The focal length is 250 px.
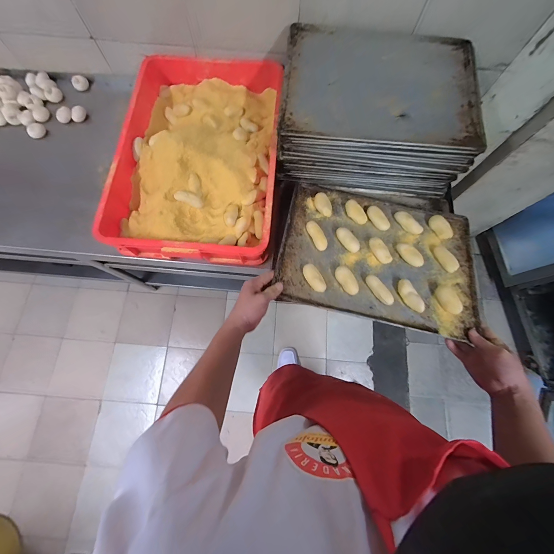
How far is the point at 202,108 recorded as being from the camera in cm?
76.4

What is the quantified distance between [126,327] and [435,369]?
1.892m

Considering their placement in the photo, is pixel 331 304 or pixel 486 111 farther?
pixel 486 111

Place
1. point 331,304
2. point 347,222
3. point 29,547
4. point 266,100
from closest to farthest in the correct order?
point 331,304, point 347,222, point 266,100, point 29,547

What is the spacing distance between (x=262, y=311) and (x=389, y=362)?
1.235 m

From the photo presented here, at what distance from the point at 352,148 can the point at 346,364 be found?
1.179m

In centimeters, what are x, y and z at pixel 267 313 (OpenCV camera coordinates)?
(-5.3, 21.1, 144.3)

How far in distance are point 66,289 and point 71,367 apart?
0.462 m

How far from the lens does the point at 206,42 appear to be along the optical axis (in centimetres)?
82.2

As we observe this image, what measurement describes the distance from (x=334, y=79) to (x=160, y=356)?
4.959 ft

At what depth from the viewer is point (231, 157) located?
0.680 meters

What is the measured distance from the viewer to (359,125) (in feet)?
2.030

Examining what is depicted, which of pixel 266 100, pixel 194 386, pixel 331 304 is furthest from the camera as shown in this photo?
pixel 266 100

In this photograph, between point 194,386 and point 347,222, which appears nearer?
point 194,386

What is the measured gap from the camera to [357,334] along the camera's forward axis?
147.4cm

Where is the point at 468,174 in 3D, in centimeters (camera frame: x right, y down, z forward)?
(92.0, -49.2, 120.8)

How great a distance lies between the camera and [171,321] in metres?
1.494

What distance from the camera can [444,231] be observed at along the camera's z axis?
2.050 feet

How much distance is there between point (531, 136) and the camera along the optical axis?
913 millimetres

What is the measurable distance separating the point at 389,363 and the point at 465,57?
1.337 m

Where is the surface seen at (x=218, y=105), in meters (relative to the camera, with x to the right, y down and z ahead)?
(-0.182, -0.534, 0.776)

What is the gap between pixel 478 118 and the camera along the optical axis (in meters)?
0.577

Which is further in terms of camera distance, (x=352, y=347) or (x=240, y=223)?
(x=352, y=347)
